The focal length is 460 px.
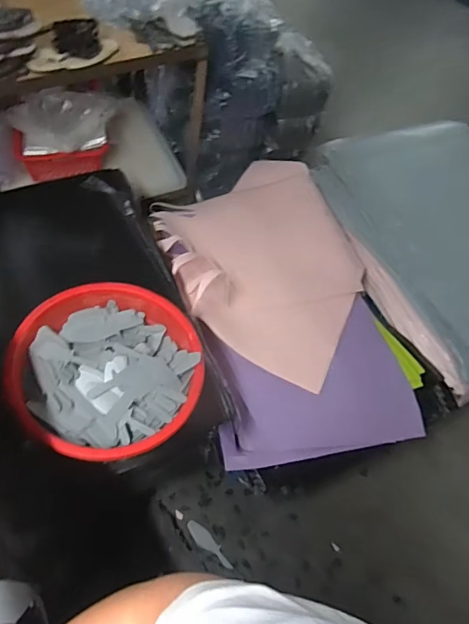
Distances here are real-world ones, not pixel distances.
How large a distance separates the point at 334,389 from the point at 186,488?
19.90 inches

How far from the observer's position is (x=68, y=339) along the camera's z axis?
0.964m

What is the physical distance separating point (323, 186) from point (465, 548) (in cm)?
117.7

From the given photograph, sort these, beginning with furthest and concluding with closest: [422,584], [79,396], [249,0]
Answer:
[249,0], [422,584], [79,396]

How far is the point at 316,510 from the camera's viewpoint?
1.377 metres

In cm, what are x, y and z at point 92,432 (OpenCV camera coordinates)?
(-28.5, 23.8, 86.9)

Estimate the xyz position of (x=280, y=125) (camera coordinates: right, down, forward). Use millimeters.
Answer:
(144, -680, 1762)

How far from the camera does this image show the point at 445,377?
1.445 metres

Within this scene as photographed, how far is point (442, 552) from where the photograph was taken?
1.393m

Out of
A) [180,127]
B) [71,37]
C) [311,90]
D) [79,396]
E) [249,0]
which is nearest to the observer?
[79,396]

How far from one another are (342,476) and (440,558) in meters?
0.317

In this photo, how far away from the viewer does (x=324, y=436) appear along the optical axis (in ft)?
4.142

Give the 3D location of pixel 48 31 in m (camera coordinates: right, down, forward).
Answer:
(-0.515, -0.771, 1.207)

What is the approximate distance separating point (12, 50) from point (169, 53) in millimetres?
443

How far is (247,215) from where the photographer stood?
1525mm

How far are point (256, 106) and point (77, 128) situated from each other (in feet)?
2.059

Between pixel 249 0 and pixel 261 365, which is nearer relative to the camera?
pixel 261 365

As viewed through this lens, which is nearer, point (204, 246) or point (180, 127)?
point (204, 246)

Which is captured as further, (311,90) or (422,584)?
(311,90)

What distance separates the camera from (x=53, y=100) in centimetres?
158.9

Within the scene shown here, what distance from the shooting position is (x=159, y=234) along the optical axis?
57.42 inches

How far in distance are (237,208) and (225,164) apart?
36.1 cm

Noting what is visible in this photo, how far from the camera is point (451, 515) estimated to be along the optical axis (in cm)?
144.3
